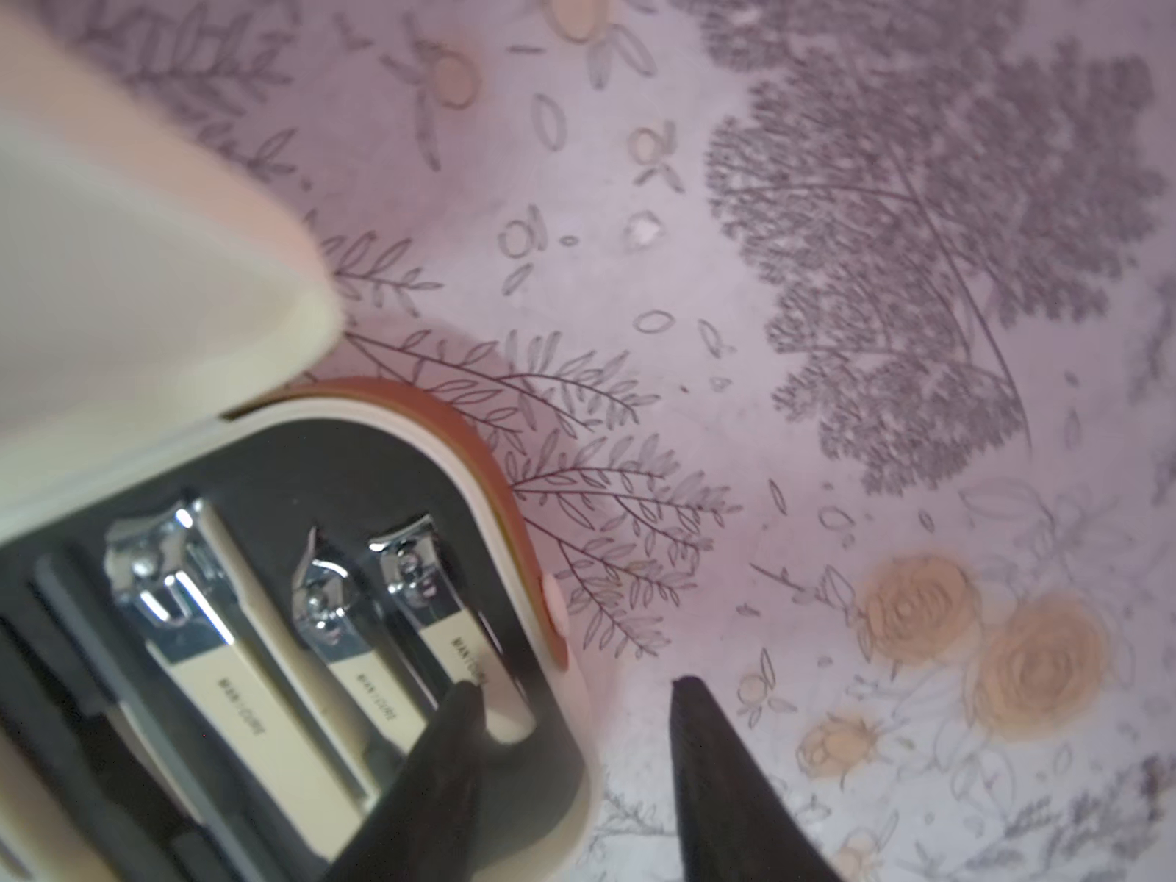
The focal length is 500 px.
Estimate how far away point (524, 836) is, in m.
0.117
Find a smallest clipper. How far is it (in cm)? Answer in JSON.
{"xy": [334, 619], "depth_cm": 9.5}
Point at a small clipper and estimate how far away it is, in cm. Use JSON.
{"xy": [442, 619], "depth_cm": 9.8}
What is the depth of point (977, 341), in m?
0.106
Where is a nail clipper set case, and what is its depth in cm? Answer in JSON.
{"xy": [207, 589], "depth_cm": 9.1}
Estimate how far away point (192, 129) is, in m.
0.085
